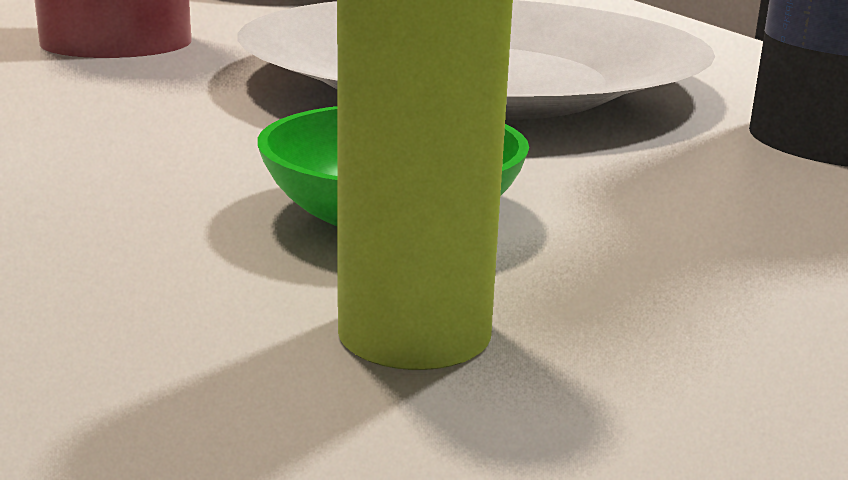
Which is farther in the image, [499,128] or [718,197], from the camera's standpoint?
[718,197]

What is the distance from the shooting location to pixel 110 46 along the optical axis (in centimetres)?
49.3

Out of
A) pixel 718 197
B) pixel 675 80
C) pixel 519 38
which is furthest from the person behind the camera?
pixel 519 38

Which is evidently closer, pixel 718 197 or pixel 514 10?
pixel 718 197

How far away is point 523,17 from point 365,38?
0.359m

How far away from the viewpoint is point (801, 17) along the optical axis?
0.369 meters

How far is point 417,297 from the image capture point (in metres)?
0.219

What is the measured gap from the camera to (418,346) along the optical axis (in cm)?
22.3

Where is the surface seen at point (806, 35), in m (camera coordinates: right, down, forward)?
(0.139, -0.074, 0.368)

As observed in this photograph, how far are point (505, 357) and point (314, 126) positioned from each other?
0.127 meters

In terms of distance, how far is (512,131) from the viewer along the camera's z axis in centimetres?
31.6

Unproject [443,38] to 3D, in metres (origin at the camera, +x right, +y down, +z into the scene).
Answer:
(0.004, -0.039, 0.198)

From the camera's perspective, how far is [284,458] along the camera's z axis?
0.637 feet

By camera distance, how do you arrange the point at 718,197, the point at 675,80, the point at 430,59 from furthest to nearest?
the point at 675,80, the point at 718,197, the point at 430,59

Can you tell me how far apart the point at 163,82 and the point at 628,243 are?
24.6 cm

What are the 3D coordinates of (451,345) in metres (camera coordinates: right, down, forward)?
(0.006, 0.023, 0.225)

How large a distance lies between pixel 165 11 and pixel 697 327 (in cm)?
34.6

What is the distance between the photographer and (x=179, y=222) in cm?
30.3

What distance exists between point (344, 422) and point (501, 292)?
0.073 m

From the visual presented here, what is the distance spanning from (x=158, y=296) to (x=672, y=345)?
0.418 ft

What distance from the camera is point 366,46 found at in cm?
20.2

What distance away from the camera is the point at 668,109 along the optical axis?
439 millimetres
